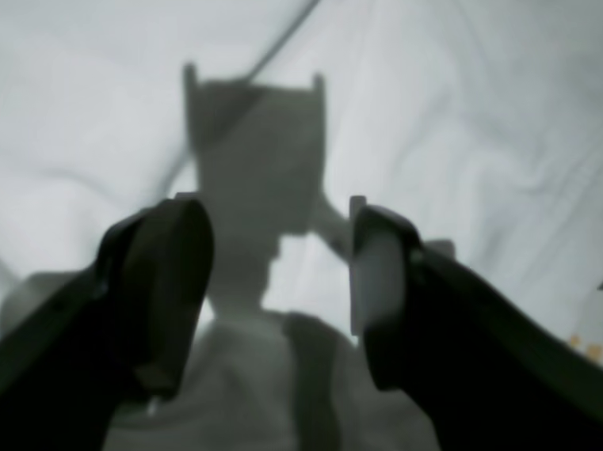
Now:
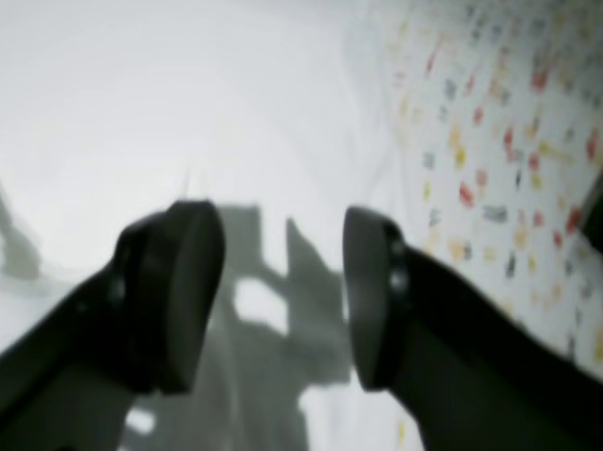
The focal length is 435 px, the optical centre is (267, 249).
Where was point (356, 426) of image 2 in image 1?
hidden
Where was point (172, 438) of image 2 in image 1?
[250, 413]
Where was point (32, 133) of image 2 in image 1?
out of view
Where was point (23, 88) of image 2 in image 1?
out of view
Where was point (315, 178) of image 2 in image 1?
[571, 3]
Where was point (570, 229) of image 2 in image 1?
out of view
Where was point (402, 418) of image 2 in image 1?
hidden
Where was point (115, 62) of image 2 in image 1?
out of view
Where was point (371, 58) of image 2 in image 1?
out of view
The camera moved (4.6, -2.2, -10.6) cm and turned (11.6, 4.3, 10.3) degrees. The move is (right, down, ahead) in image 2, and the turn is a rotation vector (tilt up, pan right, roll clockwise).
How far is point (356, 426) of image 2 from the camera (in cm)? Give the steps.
In image 1: hidden, so can't triangulate
Estimated depth: about 25.4 cm
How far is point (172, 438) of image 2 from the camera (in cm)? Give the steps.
In image 1: (250, 413)
Lens distortion: small
Corrected for the turn = (250, 413) rotated by (-11.6, -4.3, -10.3) degrees = (255, 527)
Parallax in y = 527 - 438 = 89 px
Pixels from centre = 527 - 249 = 278 px
Depth = (focal length * move down - pixels from centre * move ahead) / parallax = (435 * (-2.2) - 278 * (-10.6)) / 89 = (-957 - (-2946.8)) / 89 = 1989.8 / 89 = 22.4 cm
